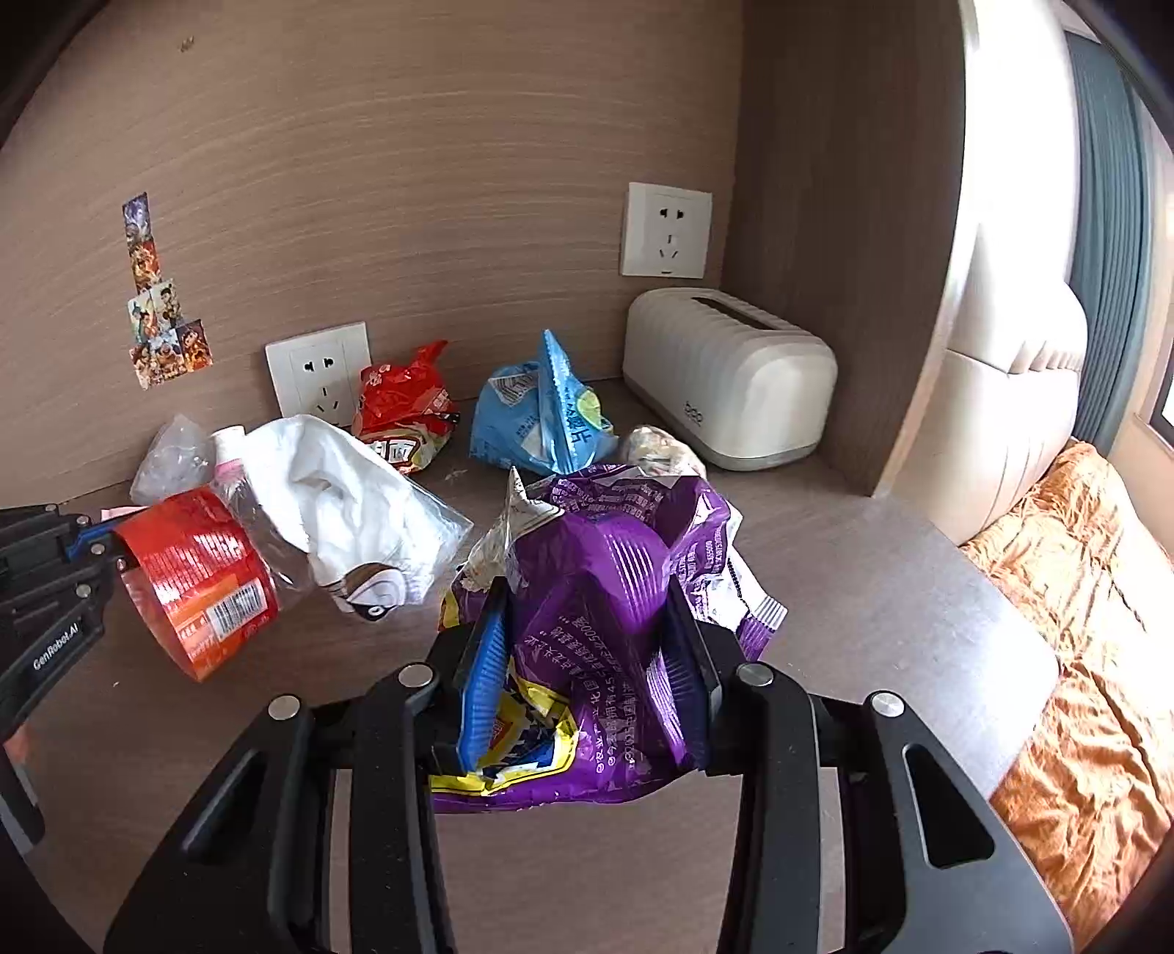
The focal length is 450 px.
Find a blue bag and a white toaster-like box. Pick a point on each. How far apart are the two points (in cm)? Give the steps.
Blue bag: at (536, 419), depth ≈ 24.8 cm
White toaster-like box: at (739, 382), depth ≈ 26.1 cm
Offset across the image ≈ 12.5 cm
Depth offset = 26.1 - 24.8 = 1.3 cm
Straight-line distance = sqrt(offset across the image^2 + depth offset^2) = sqrt(12.5^2 + 1.3^2) = 12.6 cm
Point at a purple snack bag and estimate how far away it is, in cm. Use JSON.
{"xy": [588, 551], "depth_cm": 9.2}
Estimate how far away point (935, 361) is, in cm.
22.4
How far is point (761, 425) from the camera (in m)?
0.27
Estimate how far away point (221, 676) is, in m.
0.15
